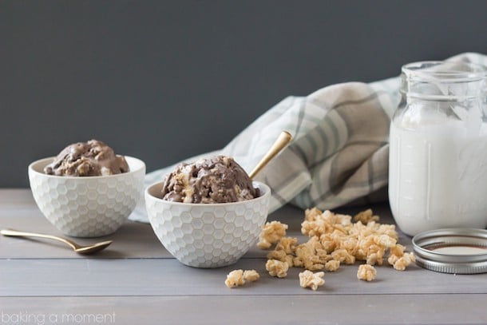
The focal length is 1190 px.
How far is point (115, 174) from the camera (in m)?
1.077
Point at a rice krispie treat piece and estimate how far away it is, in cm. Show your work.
Pixel: (241, 277)
Opposite edges: (225, 281), (258, 274)
Size in pixels = √((258 - 225)² + (281 - 274)²) = 34 px
True size ≈ 2.7 cm
Distance = focal length · true size / size in pixels = 1190 · 2.7 / 34 = 94.5 cm
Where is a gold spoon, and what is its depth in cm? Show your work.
Pixel: (272, 152)
Opposite edges: (250, 177), (289, 132)
Size in pixels = √((289 - 250)² + (177 - 132)²) = 60 px
True size ≈ 5.4 cm
Distance = focal length · true size / size in pixels = 1190 · 5.4 / 60 = 107.1 cm
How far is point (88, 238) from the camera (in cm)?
109.2
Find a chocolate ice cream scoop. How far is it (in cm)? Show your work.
Pixel: (209, 182)
Opposite edges: (164, 184), (251, 181)
Size in pixels = √((251 - 164)² + (184 - 181)²) = 87 px
True size ≈ 7.3 cm
Distance = focal length · true size / size in pixels = 1190 · 7.3 / 87 = 99.9 cm
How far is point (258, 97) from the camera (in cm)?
139.5
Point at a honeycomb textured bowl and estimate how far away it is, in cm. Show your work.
Pixel: (207, 227)
Opposite edges: (152, 227), (261, 227)
Size in pixels = 261 - 152 = 109 px
True size ≈ 8.9 cm
Distance = focal length · true size / size in pixels = 1190 · 8.9 / 109 = 97.2 cm
